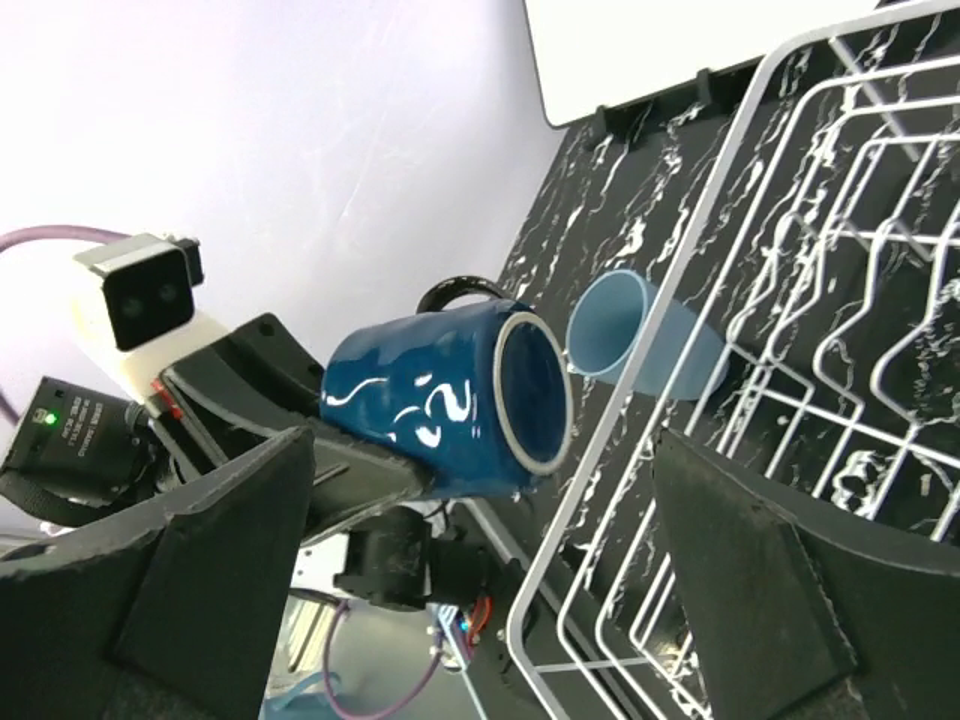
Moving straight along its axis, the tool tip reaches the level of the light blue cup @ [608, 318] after 23.3 centimetres.
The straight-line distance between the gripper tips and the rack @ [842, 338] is 31.9 centimetres.
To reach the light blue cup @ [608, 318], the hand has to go right.
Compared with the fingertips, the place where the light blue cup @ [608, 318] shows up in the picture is higher.
